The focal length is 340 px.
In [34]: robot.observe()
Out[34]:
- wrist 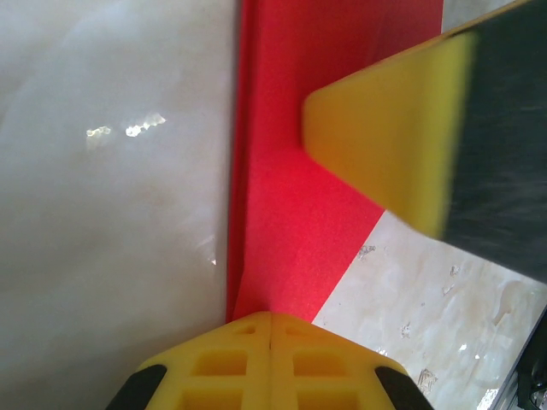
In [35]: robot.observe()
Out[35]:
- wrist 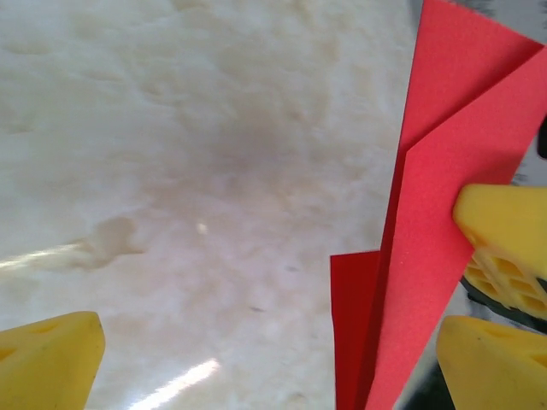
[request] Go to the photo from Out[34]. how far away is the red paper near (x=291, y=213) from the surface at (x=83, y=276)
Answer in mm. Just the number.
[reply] 53
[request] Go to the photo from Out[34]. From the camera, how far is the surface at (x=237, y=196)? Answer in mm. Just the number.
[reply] 84
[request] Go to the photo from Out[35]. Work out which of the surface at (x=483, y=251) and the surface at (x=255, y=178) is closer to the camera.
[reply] surface at (x=483, y=251)
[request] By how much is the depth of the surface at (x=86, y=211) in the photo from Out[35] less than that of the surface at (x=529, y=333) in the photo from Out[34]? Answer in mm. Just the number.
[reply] 88
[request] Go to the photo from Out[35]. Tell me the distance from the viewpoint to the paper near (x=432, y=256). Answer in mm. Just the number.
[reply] 118
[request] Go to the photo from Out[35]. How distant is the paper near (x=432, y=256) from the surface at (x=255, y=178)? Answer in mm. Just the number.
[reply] 191
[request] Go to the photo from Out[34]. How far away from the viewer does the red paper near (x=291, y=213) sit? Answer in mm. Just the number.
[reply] 94
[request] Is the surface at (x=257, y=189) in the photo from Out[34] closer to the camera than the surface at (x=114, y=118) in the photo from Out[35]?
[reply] Yes
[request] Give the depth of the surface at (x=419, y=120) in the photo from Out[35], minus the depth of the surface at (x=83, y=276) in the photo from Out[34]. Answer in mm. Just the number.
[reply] 48
